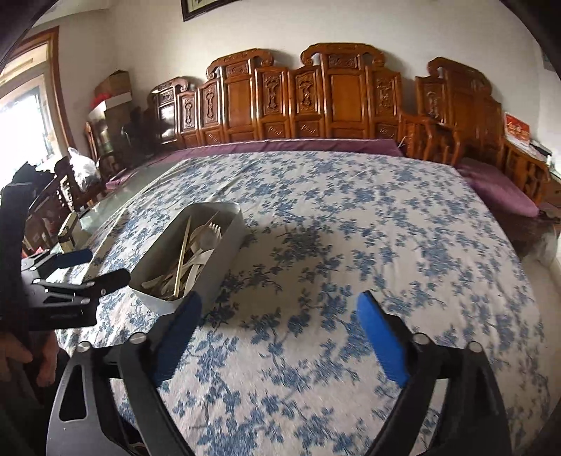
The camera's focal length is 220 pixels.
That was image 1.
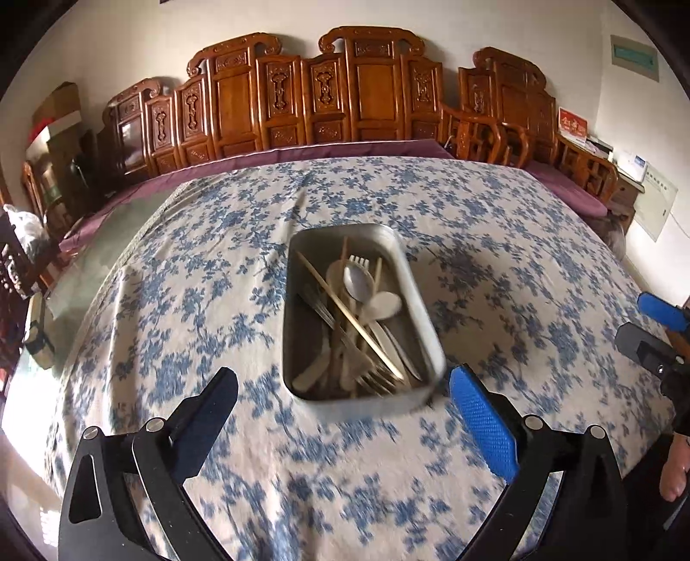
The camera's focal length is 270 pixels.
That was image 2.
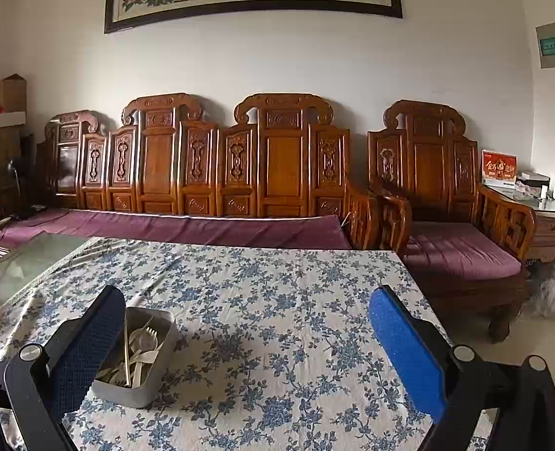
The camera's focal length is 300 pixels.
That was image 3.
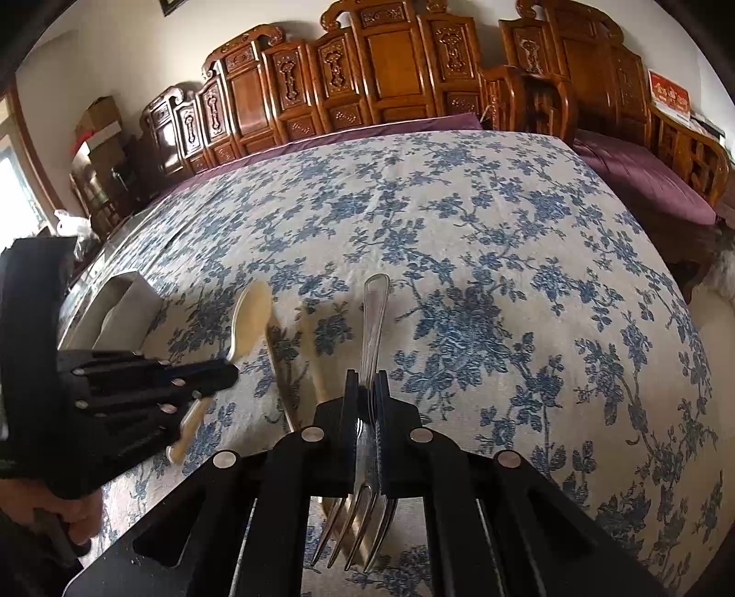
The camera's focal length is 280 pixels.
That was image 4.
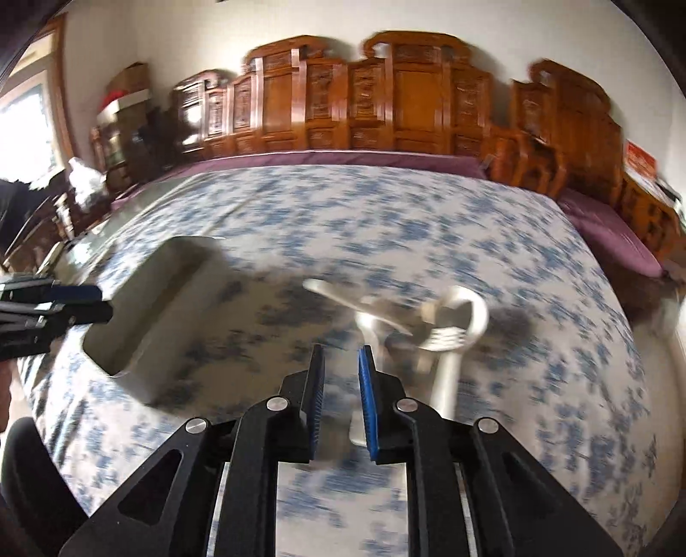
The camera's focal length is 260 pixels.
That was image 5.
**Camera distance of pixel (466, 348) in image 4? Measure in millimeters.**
Looking through the camera, pixel (466, 348) in image 4 is about 167 mm away.

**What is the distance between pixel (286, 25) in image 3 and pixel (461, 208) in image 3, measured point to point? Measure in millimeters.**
The actual distance between pixel (286, 25) in image 3 and pixel (461, 208) in image 3 is close to 1387 mm.

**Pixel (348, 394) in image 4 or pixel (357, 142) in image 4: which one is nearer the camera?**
Weighing pixel (348, 394) in image 4 against pixel (357, 142) in image 4 for camera distance, the nearer is pixel (348, 394) in image 4.

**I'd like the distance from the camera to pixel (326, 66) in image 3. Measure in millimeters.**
The distance between the lens and pixel (326, 66) in image 3 is 1439 mm.

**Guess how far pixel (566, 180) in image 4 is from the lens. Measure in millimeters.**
The distance between the lens and pixel (566, 180) in image 4 is 271 mm.

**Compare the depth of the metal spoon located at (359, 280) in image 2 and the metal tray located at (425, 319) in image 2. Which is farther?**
Out of the metal spoon located at (359, 280) in image 2 and the metal tray located at (425, 319) in image 2, the one further from the camera is the metal spoon.

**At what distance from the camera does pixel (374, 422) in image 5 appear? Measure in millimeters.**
Measured from the camera, pixel (374, 422) in image 5 is 75 mm away.

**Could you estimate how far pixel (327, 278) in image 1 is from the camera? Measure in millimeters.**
Seen from the camera, pixel (327, 278) in image 1 lies at a depth of 283 mm.

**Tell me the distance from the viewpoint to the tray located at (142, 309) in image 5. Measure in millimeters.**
The tray located at (142, 309) in image 5 is at a depth of 277 mm.

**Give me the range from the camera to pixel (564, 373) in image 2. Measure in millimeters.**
The camera depth at pixel (564, 373) in image 2 is 211 mm.

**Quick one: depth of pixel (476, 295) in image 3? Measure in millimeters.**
Pixel (476, 295) in image 3 is at a depth of 993 mm.

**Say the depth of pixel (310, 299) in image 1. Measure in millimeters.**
Pixel (310, 299) in image 1 has a depth from the camera of 261 mm.

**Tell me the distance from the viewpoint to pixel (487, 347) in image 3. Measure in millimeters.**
The range from the camera to pixel (487, 347) in image 3 is 1068 mm.

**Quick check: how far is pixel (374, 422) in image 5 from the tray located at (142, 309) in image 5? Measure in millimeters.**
As the crow flies, pixel (374, 422) in image 5 to the tray located at (142, 309) in image 5 is 341 mm.

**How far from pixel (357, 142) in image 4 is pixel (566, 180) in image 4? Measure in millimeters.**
Pixel (357, 142) in image 4 lies at a distance from pixel (566, 180) in image 4 of about 386 mm.

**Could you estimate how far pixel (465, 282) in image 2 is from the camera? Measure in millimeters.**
Pixel (465, 282) in image 2 lies at roughly 311 mm from the camera.

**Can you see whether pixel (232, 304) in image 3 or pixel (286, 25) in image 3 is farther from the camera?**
Comparing how far pixel (232, 304) in image 3 and pixel (286, 25) in image 3 are from the camera, the farther is pixel (286, 25) in image 3.

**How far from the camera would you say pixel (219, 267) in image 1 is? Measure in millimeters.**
The photo places pixel (219, 267) in image 1 at a depth of 288 mm.

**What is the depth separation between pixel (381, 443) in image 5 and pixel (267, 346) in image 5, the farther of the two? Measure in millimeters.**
The extra depth of pixel (267, 346) in image 5 over pixel (381, 443) in image 5 is 173 mm.

